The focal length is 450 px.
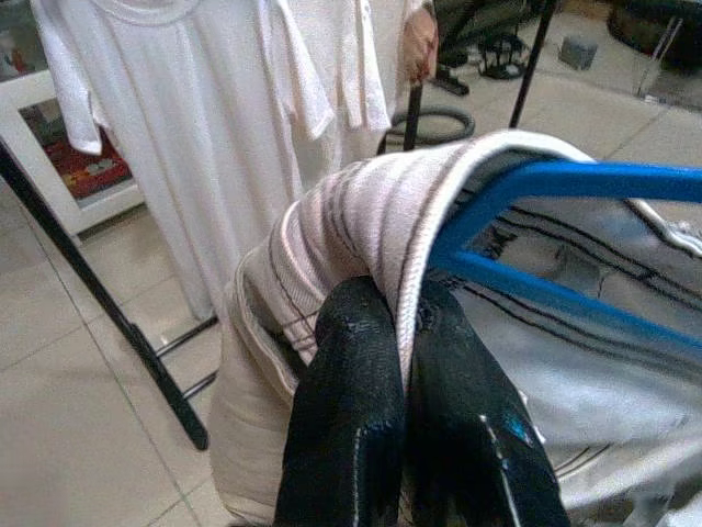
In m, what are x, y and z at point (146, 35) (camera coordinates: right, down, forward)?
(-0.292, -0.318, 0.620)

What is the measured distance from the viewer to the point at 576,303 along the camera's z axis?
0.375 feet

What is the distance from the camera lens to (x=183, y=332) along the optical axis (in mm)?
1123

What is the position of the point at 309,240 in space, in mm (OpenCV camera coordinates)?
(-12, -6, 119)

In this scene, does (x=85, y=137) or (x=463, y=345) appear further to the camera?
(x=85, y=137)

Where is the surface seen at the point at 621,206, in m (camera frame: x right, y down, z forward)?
(0.063, -0.013, 0.106)

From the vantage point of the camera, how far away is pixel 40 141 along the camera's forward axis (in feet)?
3.684

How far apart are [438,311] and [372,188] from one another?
2.9 cm

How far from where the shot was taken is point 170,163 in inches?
30.42

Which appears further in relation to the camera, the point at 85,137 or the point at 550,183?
the point at 85,137

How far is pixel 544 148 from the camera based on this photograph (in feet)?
0.300

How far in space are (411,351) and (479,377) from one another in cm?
1.1

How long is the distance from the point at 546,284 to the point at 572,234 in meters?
0.018

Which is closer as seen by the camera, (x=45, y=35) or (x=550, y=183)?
(x=550, y=183)

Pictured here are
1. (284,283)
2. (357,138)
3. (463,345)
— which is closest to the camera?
(463,345)

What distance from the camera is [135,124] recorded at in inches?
28.47

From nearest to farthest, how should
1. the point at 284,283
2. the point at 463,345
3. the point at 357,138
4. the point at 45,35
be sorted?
the point at 463,345 → the point at 284,283 → the point at 45,35 → the point at 357,138

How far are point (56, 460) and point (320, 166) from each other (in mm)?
791

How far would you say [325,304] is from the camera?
0.256 feet

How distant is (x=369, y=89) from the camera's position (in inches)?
28.68

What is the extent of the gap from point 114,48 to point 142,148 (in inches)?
6.50

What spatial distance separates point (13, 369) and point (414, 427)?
128.4cm

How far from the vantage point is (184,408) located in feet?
3.075
